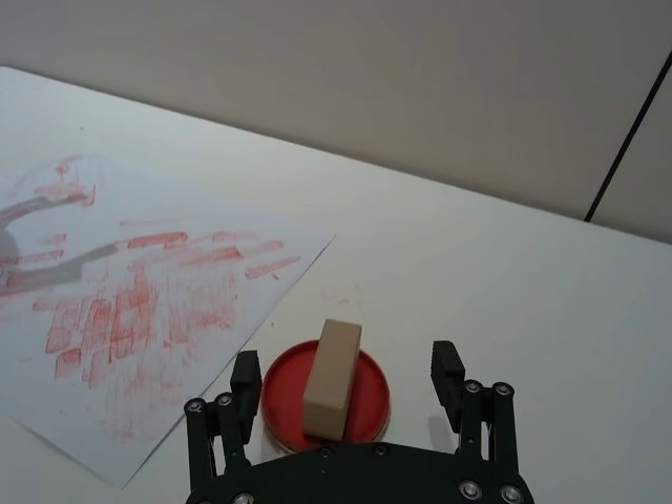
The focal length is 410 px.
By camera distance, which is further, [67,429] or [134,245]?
[134,245]

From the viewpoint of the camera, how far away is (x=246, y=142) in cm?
42.2

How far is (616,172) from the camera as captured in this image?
346 mm

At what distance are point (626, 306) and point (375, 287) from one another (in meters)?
0.179

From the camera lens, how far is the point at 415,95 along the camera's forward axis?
0.376m

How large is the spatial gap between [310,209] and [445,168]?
0.146 m

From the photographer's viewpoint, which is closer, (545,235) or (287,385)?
(287,385)

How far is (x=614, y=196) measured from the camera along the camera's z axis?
356 millimetres

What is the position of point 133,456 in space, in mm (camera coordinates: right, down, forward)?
(-104, 104, 207)

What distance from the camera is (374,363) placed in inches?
9.29

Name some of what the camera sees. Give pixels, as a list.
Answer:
- stamp (333, 362)

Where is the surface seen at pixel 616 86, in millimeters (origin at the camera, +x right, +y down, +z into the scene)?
(216, -128, 316)

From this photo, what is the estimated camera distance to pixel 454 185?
406 millimetres

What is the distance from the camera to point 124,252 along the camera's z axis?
0.983 ft

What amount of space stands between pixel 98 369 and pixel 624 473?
11.54 inches

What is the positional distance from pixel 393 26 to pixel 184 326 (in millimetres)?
297

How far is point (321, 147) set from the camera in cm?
43.8
